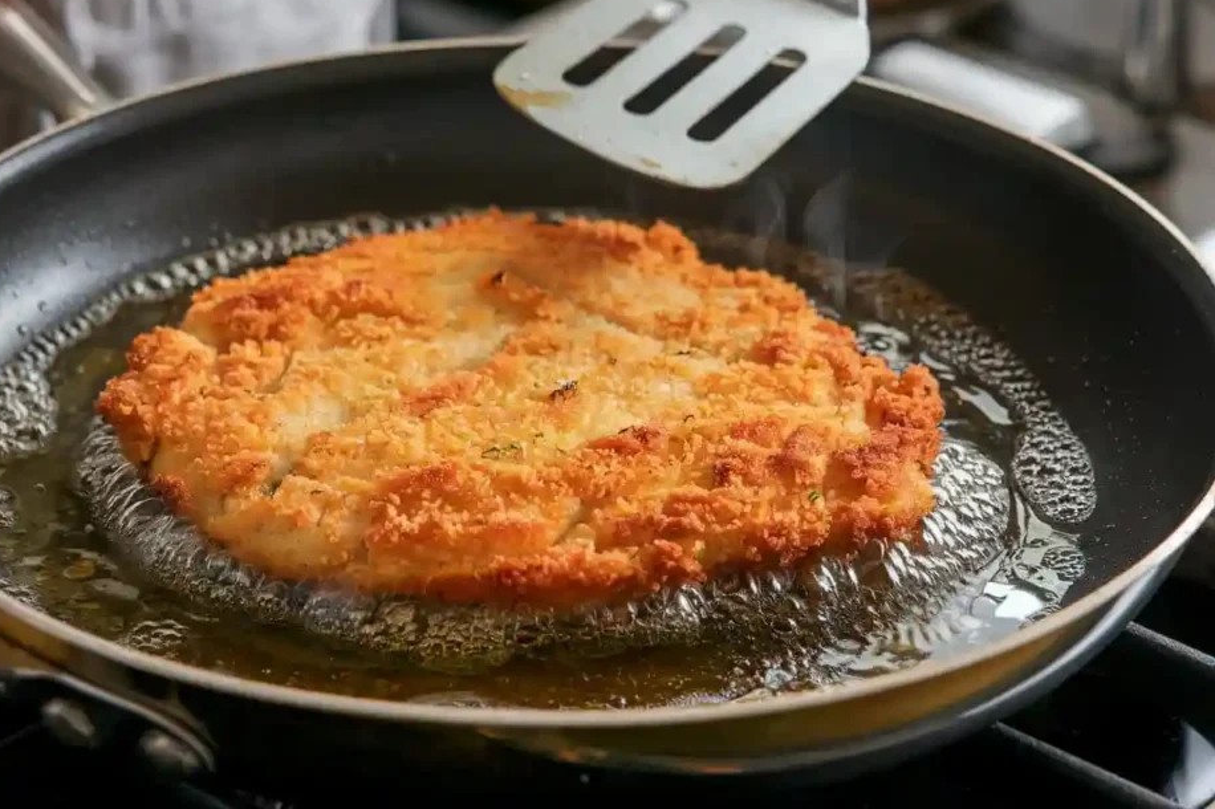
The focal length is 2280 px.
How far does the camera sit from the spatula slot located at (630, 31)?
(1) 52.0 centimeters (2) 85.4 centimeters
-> 1
